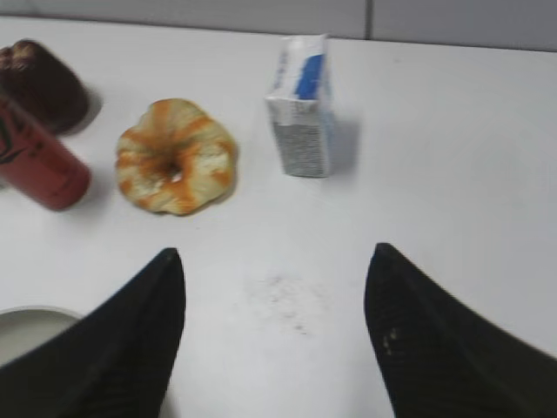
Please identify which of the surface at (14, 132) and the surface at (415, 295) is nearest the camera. Should be the surface at (415, 295).
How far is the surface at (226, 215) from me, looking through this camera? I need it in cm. Somewhere near 35.7 centimeters.
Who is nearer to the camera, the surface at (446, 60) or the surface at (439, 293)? The surface at (439, 293) is in front.
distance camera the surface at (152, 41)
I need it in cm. The camera is 46.1 centimeters from the surface at (152, 41).
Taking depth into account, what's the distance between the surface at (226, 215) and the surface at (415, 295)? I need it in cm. It's about 27.6 centimeters.
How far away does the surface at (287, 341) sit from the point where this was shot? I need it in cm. The depth is 30.6 centimeters.
